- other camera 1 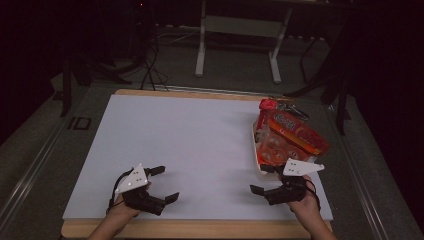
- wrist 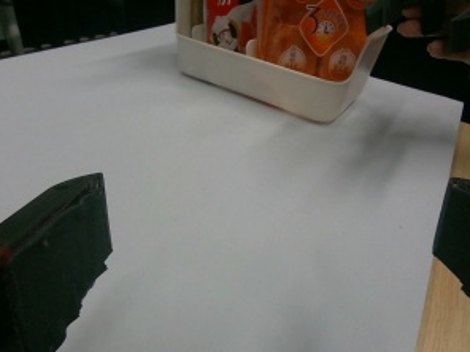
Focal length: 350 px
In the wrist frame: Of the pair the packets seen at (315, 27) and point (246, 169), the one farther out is the packets seen at (315, 27).
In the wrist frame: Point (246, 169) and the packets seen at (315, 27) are 175 millimetres apart.
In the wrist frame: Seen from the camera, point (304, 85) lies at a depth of 356 millimetres.
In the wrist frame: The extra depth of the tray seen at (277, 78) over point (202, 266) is 163 millimetres.
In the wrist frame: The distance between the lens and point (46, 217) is 68 millimetres.
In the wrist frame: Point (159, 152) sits 297 millimetres from the camera.
